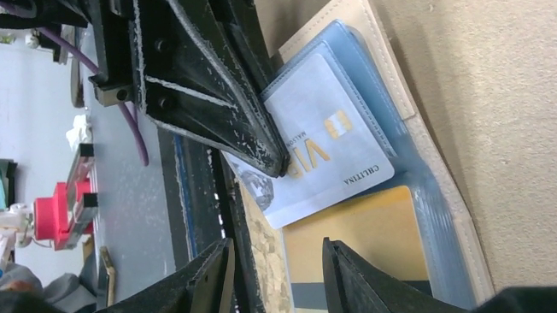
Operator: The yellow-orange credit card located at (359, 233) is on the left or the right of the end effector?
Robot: Right
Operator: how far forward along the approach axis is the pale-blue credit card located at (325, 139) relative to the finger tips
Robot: 3.3 centimeters
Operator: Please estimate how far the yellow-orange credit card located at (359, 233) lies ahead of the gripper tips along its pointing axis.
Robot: 1.7 centimeters
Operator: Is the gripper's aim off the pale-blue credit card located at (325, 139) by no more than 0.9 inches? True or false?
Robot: False
